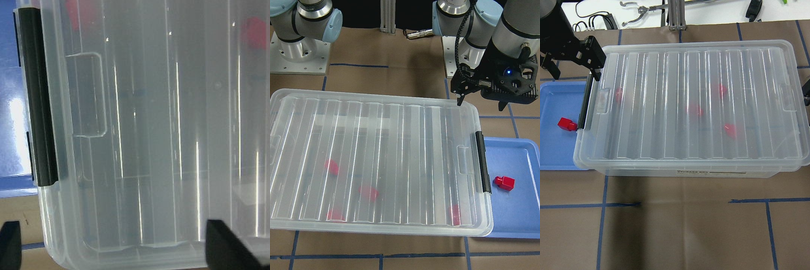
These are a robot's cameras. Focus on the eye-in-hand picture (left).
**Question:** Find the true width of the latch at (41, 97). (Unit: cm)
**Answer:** It's about 2.3 centimeters across.

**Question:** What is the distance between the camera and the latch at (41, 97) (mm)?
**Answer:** Depth: 298 millimeters.

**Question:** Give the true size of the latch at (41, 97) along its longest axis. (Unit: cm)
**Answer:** 17.5 centimeters.

